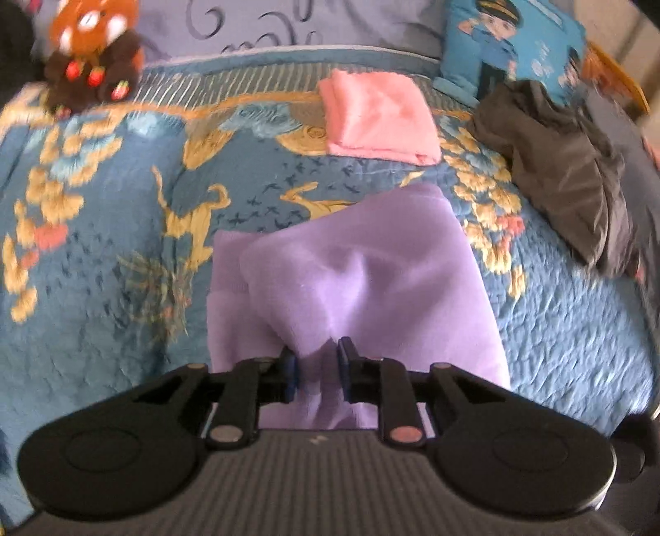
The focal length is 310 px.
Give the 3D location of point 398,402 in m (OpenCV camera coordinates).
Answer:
(0.022, 0.035, 0.075)

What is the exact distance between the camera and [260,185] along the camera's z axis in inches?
12.61

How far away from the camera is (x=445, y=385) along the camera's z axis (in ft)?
0.265

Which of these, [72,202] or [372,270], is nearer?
[372,270]

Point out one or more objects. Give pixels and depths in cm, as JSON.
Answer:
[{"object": "purple garment", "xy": [363, 280], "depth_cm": 19.6}, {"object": "crumpled dark grey-brown garment", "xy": [569, 164], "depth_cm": 30.7}, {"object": "blue patterned bedspread", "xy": [123, 255], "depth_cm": 27.5}, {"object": "folded pink garment", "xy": [379, 119], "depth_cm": 32.7}]

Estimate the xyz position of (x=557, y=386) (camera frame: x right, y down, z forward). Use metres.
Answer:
(0.271, 0.131, 0.249)

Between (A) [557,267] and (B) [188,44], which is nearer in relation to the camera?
(A) [557,267]

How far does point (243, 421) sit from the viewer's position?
0.213 feet

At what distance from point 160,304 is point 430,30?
0.671 meters

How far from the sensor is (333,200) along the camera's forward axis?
0.313 m

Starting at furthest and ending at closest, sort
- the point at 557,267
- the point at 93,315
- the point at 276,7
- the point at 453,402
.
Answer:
the point at 276,7 → the point at 557,267 → the point at 93,315 → the point at 453,402

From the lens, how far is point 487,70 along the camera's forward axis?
0.411 meters

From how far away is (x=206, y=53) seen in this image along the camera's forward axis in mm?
445

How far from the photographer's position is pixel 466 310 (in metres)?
0.194

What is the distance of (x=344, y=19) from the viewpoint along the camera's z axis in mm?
431

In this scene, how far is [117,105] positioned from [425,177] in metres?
0.469

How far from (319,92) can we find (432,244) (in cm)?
28.7

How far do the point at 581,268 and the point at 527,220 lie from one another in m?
0.120
